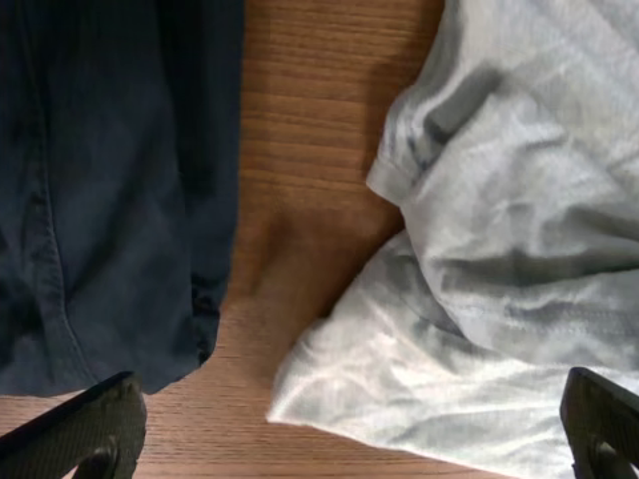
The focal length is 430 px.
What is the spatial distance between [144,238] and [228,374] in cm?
8.9

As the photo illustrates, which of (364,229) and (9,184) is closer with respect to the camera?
(9,184)

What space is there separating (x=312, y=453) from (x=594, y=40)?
0.218m

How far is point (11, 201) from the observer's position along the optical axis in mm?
142

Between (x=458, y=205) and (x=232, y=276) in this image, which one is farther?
(x=232, y=276)

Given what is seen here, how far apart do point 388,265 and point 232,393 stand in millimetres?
98

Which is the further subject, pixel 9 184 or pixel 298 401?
pixel 298 401

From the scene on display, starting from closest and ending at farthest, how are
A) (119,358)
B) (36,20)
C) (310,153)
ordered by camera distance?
(36,20) → (119,358) → (310,153)

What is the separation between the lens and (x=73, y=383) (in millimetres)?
159

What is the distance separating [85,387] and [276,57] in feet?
0.454

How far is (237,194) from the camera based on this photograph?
6.62 inches

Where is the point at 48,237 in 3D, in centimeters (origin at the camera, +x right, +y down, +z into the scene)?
(-8.5, -0.1, 14.3)

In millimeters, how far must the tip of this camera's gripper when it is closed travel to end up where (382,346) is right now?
83

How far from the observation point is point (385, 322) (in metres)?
0.171

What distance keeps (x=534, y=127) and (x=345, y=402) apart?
0.447 ft

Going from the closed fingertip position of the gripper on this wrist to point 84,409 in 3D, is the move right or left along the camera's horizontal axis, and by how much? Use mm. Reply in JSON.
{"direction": "left", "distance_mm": 49}

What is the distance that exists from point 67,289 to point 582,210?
18.9cm

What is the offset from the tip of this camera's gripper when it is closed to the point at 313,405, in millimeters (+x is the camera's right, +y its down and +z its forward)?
(-10, 39, 94)

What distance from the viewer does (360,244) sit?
18.3 centimetres

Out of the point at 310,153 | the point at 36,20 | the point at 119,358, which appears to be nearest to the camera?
the point at 36,20

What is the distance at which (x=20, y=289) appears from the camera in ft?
0.537

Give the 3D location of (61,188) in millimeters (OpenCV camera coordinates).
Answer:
(-79, -16, 139)

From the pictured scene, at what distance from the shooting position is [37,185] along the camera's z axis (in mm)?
139

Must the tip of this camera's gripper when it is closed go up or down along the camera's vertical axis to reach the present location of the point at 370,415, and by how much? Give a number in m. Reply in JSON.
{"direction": "down", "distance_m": 0.045}

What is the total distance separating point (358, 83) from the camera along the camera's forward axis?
0.165m

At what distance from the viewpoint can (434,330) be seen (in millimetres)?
172

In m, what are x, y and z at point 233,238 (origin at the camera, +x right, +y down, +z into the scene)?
(-0.034, 0.000, 0.178)
